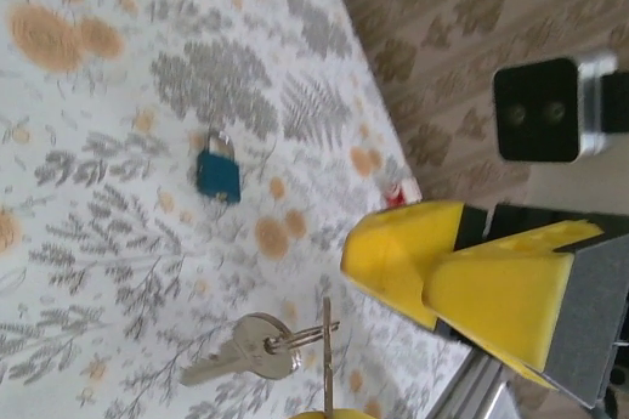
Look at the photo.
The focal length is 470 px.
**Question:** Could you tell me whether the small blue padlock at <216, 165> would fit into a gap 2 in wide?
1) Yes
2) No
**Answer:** 1

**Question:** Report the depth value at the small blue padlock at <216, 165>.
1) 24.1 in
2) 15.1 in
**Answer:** 2

